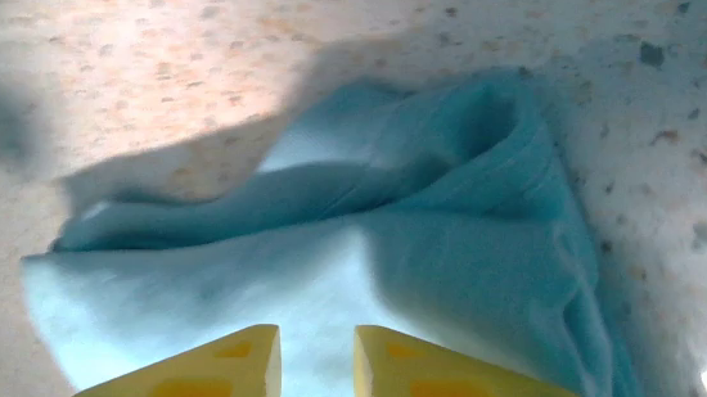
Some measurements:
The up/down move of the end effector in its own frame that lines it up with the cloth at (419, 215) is 1.9 cm up.
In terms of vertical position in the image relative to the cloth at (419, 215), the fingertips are further down.
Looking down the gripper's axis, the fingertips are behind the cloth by 1.6 cm.
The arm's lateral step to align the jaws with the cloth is 2.0 cm right.
